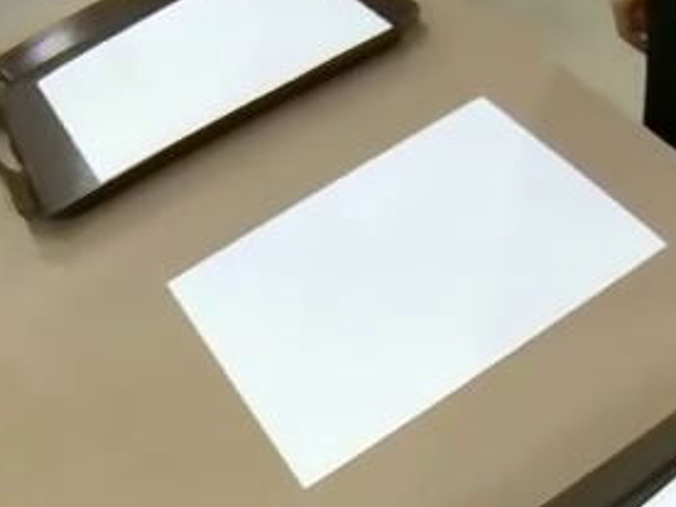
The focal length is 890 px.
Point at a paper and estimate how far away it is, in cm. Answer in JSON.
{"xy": [363, 304], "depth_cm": 60.3}
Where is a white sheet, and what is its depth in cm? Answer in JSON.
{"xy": [258, 28], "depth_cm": 80.7}
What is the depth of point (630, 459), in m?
0.473
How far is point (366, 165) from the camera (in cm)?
67.8
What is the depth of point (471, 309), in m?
0.581
